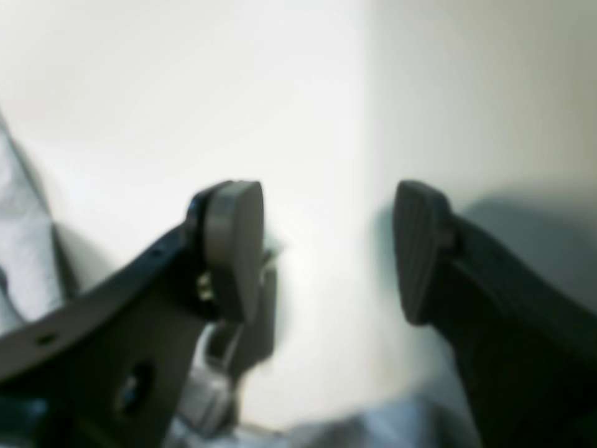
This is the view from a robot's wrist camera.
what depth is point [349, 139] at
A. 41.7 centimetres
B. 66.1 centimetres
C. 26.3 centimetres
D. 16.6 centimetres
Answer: D
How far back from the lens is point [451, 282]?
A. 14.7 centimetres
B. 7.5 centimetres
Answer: B
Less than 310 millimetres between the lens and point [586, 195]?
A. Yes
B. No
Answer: A
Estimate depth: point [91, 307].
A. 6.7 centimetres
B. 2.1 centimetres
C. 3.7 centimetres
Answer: A
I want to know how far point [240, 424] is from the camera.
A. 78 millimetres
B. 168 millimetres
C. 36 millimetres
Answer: B
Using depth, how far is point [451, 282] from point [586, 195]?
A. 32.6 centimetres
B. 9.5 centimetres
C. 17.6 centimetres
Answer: B
